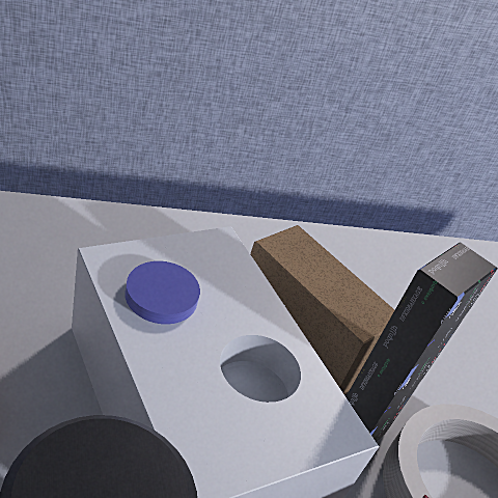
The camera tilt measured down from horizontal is 39°.
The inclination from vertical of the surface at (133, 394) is 2°.
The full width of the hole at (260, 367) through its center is 43 mm.
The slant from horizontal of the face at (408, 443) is 0°.
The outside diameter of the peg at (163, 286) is 41 mm.
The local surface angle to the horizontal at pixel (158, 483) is 0°.
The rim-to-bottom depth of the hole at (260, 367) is 23 mm.
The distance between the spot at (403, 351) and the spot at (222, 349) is 91 mm.
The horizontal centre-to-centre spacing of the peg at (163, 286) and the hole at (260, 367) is 68 mm.
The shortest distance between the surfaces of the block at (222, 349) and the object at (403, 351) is 18 mm.
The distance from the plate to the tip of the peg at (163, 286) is 8 mm.
